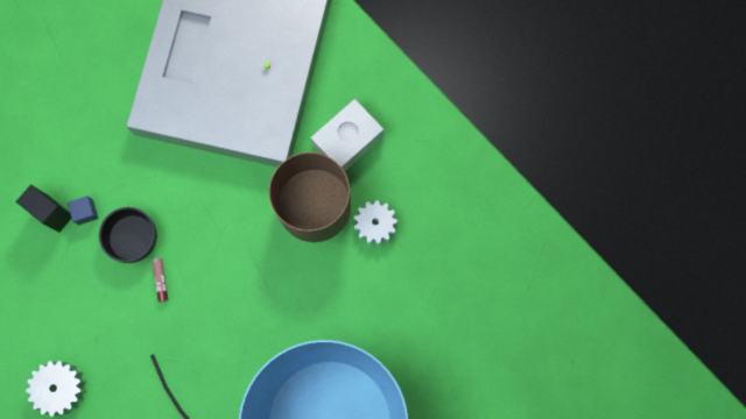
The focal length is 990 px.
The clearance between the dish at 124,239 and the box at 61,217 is 4 cm.
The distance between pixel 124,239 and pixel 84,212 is 5 cm.
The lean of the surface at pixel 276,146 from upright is 90 deg.
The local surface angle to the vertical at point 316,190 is 90 deg.
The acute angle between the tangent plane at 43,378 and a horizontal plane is 0 deg.
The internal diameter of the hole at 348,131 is 2 cm.
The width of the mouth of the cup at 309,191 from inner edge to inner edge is 8 cm.
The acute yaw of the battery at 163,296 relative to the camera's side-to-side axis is 79 deg.
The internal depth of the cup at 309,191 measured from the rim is 7 cm.
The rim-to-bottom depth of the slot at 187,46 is 1 cm.
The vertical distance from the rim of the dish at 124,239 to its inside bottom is 2 cm.
